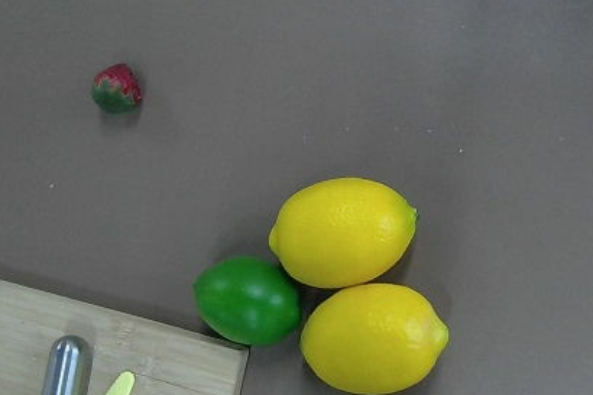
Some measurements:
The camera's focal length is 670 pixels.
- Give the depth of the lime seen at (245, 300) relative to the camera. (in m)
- About 0.407 metres.
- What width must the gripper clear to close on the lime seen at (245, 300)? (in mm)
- About 65 millimetres.
